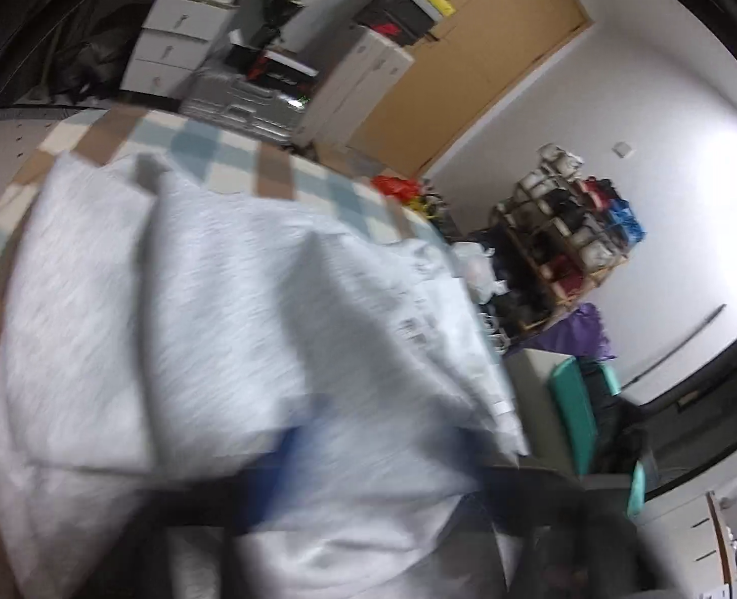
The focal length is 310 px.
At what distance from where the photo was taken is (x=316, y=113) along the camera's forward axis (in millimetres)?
1175

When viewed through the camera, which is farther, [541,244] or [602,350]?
[541,244]

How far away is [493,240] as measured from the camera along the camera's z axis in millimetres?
1521

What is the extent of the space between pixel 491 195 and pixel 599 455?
1939 millimetres

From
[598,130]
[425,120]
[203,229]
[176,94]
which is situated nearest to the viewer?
[203,229]

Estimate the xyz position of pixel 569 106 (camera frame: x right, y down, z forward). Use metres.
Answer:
(1.266, -1.274, 1.405)

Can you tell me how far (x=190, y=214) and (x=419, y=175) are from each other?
2.298 metres

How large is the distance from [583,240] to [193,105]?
162.9 centimetres

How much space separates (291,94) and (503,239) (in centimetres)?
119.2

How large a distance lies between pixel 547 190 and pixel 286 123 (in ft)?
3.924

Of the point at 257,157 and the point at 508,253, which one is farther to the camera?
the point at 508,253

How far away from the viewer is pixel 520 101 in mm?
1673

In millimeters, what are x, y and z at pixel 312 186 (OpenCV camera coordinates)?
(-79, -160, 417)

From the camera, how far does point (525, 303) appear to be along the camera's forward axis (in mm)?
1360

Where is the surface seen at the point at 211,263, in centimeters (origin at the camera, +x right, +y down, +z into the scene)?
(-9.7, -2.4, 17.5)

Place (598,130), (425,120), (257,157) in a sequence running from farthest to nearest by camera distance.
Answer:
1. (425,120)
2. (598,130)
3. (257,157)

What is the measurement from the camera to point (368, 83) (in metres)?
1.113

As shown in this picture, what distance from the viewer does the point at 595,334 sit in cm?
99.4

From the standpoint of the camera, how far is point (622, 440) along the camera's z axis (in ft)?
0.447

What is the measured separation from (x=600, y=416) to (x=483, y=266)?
102.7 cm

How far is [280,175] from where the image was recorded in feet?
1.260

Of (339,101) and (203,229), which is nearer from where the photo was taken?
(203,229)

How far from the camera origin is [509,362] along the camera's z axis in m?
0.449
